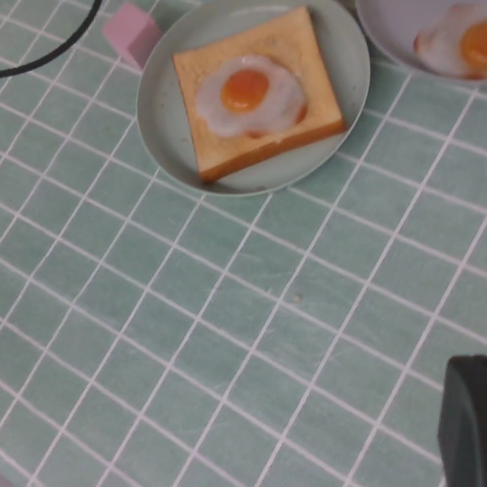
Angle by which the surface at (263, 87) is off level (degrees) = 20
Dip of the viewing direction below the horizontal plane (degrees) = 64
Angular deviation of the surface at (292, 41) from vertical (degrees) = 88
